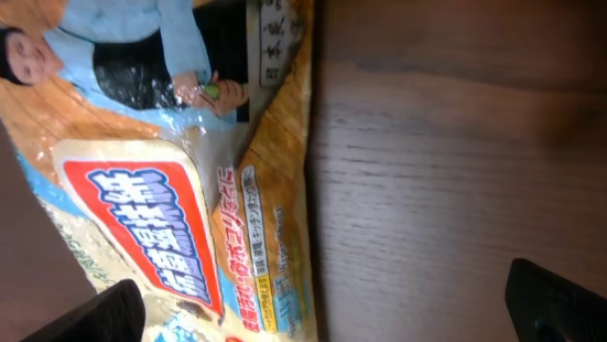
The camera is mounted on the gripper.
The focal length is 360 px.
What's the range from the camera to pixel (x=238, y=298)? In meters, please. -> about 0.142 meters
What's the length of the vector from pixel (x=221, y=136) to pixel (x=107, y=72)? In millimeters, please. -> about 35 millimeters
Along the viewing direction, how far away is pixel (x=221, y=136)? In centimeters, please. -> about 10.4 centimeters
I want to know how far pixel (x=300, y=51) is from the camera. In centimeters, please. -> about 10.9 centimeters
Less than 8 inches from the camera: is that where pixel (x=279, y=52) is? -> yes
